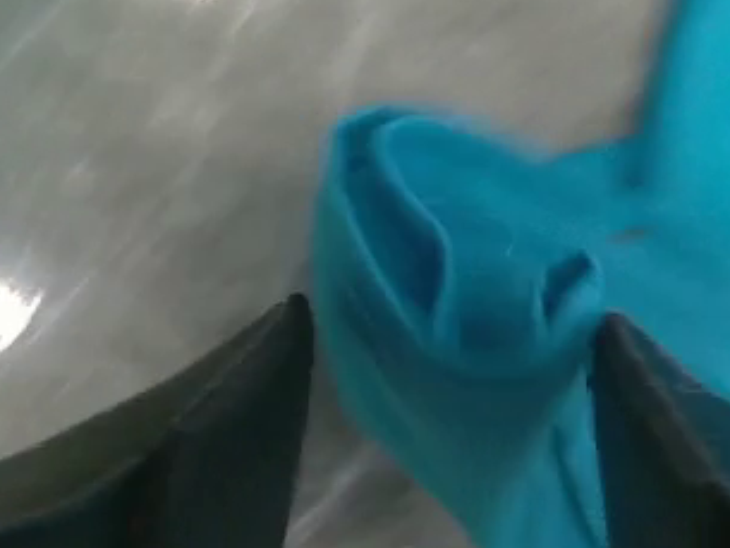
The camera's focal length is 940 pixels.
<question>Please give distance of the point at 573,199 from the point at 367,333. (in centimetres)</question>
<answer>approximately 5.2 cm</answer>
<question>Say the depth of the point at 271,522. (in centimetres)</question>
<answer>approximately 12.6 cm</answer>
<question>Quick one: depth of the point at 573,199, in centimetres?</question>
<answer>approximately 19.0 cm</answer>
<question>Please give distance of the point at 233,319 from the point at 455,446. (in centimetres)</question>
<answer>approximately 5.1 cm</answer>
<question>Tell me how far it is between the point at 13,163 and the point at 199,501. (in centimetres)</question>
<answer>approximately 10.1 cm</answer>
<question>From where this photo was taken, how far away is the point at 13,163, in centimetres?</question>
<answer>approximately 17.5 cm</answer>
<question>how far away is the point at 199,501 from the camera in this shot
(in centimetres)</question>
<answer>approximately 9.6 cm</answer>
